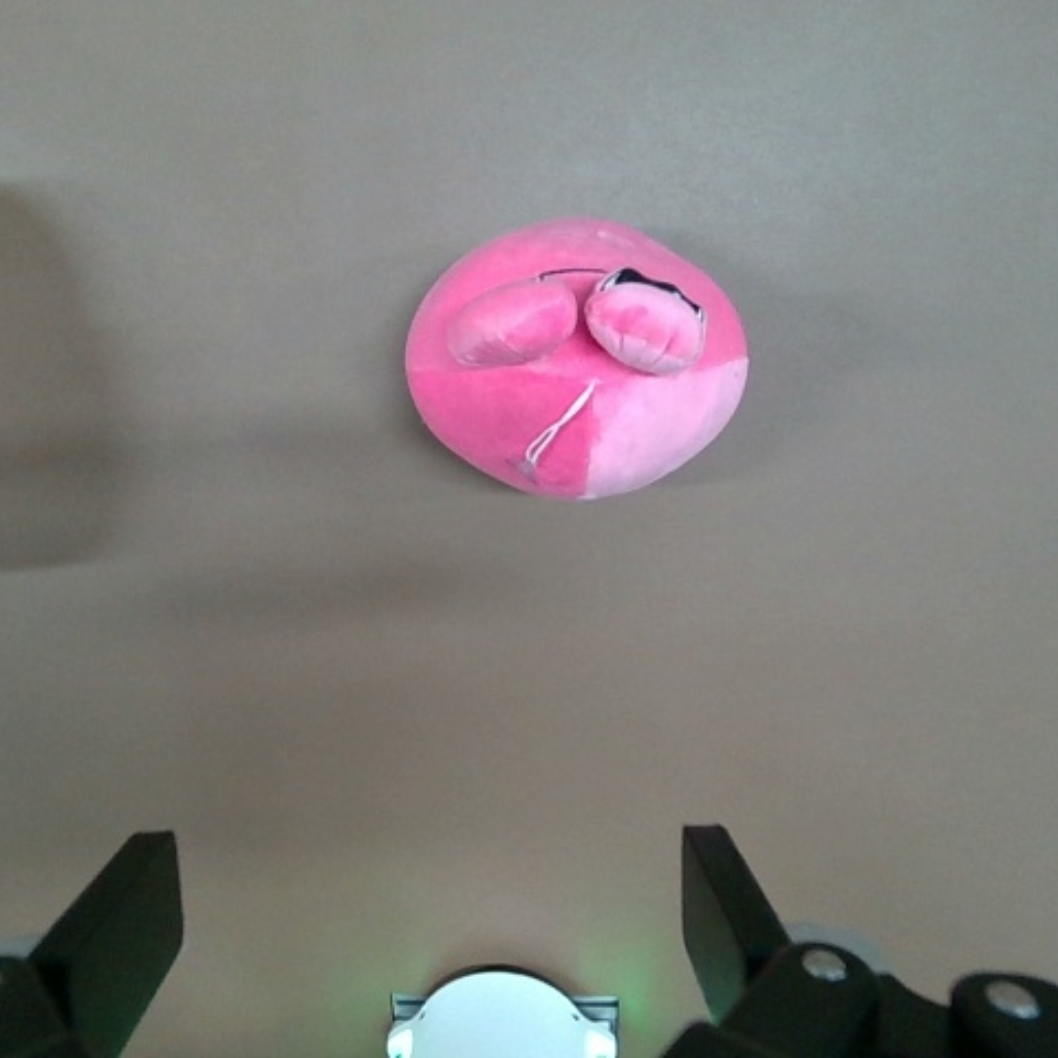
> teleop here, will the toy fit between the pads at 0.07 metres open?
No.
